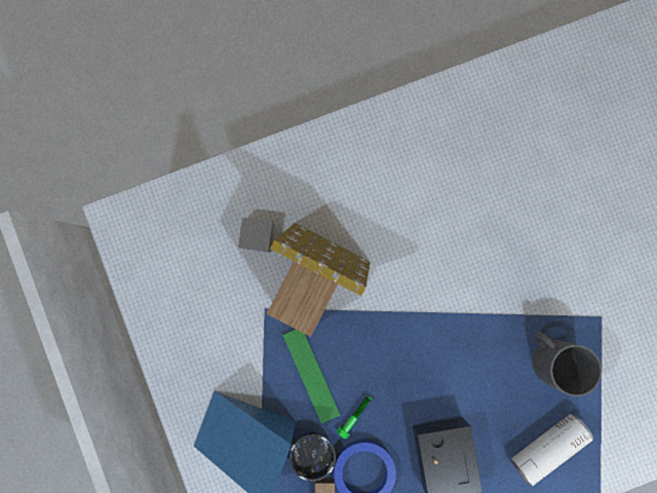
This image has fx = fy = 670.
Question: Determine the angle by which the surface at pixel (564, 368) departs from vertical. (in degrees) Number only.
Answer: 90

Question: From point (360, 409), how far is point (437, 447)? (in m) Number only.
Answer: 0.141

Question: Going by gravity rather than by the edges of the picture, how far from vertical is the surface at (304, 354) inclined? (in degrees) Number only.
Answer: 90

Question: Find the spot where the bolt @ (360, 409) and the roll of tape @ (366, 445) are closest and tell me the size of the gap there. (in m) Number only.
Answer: 0.011

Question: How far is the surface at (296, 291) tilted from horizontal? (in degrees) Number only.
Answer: 0

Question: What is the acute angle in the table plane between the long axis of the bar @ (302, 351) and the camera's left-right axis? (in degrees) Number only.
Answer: 66

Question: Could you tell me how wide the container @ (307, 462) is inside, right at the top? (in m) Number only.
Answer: 0.071

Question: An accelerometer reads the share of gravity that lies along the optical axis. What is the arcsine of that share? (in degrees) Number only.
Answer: 88

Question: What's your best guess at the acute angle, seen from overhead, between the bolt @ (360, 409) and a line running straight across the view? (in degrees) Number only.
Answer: 53

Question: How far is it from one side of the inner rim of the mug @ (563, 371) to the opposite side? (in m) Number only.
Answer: 0.075

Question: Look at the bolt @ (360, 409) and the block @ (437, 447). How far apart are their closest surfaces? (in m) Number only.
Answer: 0.084

